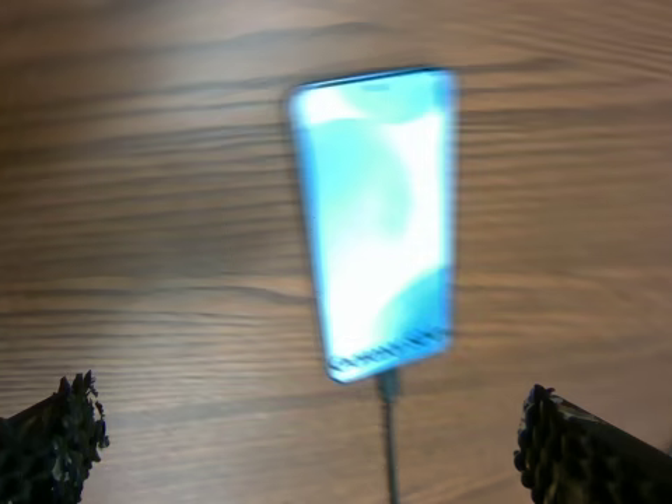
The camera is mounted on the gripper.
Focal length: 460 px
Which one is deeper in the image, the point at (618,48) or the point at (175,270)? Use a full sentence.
Comparing how far the point at (175,270) and the point at (618,48) are from the camera, the farther is the point at (618,48).
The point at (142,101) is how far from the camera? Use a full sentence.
The camera is separated from the point at (142,101) by 17.4 centimetres.
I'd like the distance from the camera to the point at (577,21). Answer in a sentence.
The camera's distance to the point at (577,21) comes out to 23.7 centimetres.
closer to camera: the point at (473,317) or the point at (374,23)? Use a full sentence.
Between the point at (473,317) and the point at (374,23), the one more in the foreground is the point at (374,23).
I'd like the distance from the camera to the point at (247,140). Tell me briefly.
The point at (247,140) sits 19.5 centimetres from the camera.
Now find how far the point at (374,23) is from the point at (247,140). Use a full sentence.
Going straight from the point at (247,140) to the point at (374,23) covers 7.5 centimetres.
